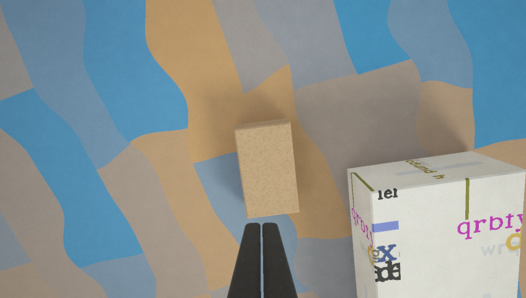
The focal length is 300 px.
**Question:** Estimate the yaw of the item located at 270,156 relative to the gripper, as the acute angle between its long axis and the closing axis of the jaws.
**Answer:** 84°.

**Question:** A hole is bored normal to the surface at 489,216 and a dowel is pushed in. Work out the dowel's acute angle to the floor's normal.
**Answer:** 0°.

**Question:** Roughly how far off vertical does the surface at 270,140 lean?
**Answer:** 90°.

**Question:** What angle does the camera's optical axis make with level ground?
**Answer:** 76°.

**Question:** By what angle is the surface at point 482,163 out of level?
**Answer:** 90°.

